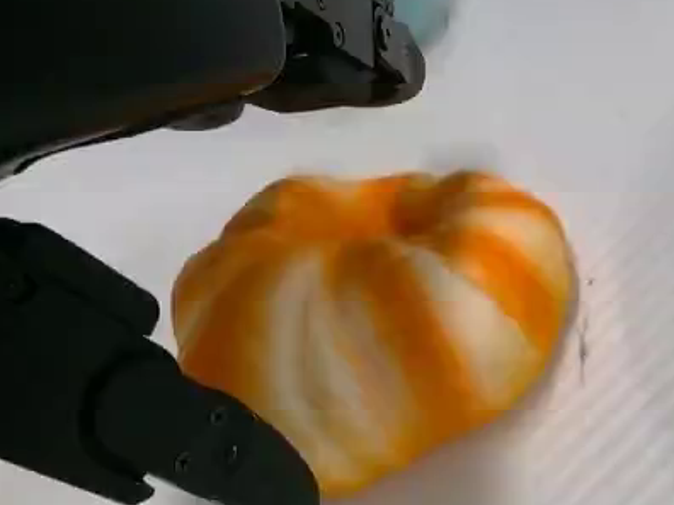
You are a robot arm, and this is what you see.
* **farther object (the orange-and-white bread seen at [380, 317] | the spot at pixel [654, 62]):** spot at pixel [654, 62]
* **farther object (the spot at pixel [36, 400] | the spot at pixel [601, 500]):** spot at pixel [601, 500]
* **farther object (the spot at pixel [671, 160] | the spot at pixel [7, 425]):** spot at pixel [671, 160]
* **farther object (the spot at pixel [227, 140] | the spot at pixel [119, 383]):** spot at pixel [227, 140]
